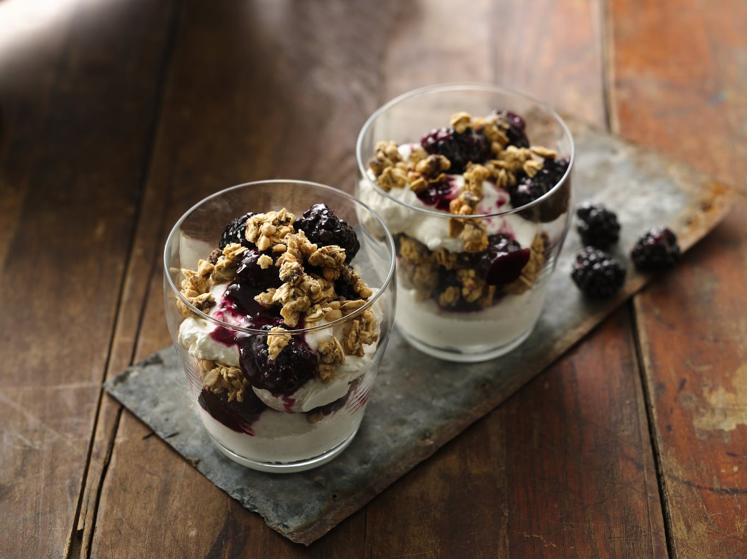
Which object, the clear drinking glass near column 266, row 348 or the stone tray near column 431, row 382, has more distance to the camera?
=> The stone tray.
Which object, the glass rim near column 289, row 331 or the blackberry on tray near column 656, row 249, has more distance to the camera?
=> The blackberry on tray.
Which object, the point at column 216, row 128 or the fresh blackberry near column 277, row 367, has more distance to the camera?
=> The point at column 216, row 128.
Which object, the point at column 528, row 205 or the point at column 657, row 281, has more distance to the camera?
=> The point at column 657, row 281.
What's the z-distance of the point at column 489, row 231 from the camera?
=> 496 millimetres.
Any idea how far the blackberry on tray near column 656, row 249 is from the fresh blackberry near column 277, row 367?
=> 215 millimetres.
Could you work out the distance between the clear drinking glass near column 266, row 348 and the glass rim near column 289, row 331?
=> 11 millimetres.
